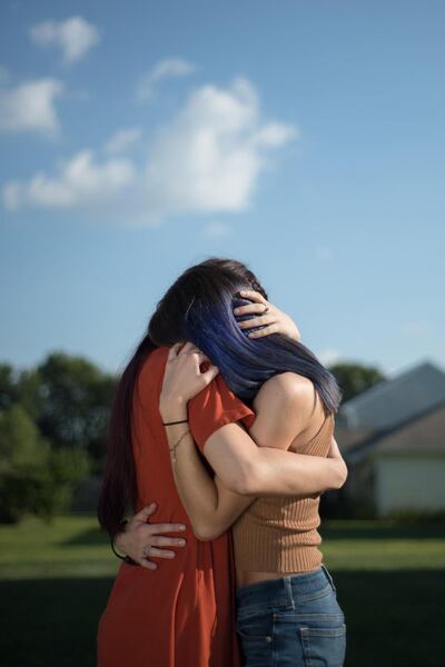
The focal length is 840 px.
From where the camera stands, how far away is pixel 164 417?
2.68 m

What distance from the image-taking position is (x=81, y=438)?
71.7 meters

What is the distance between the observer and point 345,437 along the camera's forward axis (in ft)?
128

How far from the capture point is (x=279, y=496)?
103 inches

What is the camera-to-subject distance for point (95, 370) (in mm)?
79625

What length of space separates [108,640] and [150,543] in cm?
34

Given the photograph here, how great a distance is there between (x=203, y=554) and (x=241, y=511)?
20 cm

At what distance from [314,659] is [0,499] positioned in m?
31.8

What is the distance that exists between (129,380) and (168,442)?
30cm

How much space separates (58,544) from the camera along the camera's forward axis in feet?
72.6

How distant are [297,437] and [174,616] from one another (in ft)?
2.23

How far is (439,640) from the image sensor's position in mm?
7941

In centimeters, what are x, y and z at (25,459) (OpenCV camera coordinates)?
(-844, 540, 3588)

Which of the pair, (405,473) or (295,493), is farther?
(405,473)

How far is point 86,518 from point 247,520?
122 ft

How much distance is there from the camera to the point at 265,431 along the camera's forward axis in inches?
102

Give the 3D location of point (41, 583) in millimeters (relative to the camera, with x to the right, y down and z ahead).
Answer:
(-2662, 3677, 12352)

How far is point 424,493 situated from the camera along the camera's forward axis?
32.1 metres

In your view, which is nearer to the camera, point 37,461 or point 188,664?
point 188,664

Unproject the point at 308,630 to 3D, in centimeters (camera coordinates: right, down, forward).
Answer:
(26, 91, 258)

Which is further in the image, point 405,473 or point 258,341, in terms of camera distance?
point 405,473
